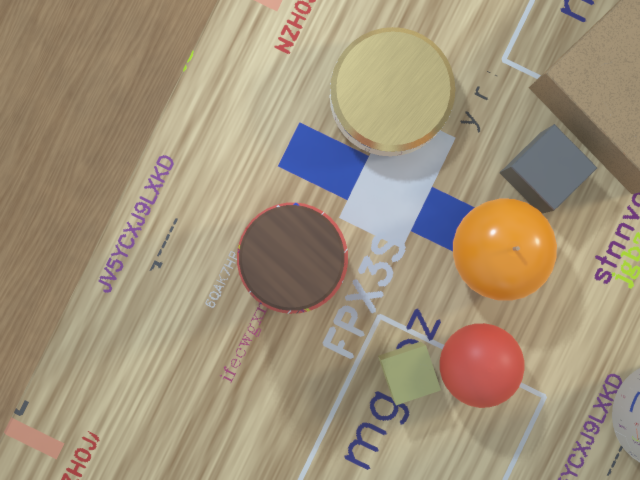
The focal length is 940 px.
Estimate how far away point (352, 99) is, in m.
0.634
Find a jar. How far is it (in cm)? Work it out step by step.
Position in the image: (292, 258)
Edges: (292, 202), (292, 313)
Size in pixels = 313 - 202 = 111 px
True size ~ 6.6 cm
Distance = focal length * true size / size in pixels = 940 * 6.6 / 111 = 55.9 cm
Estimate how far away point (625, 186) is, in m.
0.664
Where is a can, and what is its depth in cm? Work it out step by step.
Position in the image: (391, 91)
Edges: (392, 27), (392, 155)
Size in pixels = 155 - 27 = 128 px
True size ~ 8.6 cm
Distance = focal length * true size / size in pixels = 940 * 8.6 / 128 = 63.2 cm
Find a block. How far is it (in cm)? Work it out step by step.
Position in the image: (409, 373)
Edges: (401, 348), (417, 397)
Size in pixels = sqrt((417 - 401)**2 + (397 - 348)**2) = 52 px
True size ~ 3.5 cm
Distance = focal length * true size / size in pixels = 940 * 3.5 / 52 = 63.3 cm
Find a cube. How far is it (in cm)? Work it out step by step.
Position in the image: (548, 170)
Edges: (522, 195), (573, 144)
Size in pixels = sqrt((573 - 522)**2 + (195 - 144)**2) = 72 px
True size ~ 5.0 cm
Distance = focal length * true size / size in pixels = 940 * 5.0 / 72 = 65.3 cm
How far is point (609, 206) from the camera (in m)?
0.668
